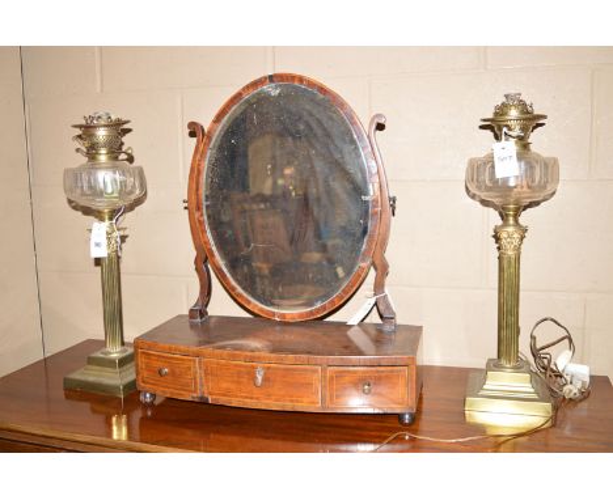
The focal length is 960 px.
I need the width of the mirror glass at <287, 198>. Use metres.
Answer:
Roughly 0.3 metres.
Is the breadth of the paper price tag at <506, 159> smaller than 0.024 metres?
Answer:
No.
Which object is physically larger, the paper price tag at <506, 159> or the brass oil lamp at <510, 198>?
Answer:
The brass oil lamp.
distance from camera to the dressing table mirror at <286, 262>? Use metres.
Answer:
Roughly 1.6 metres.
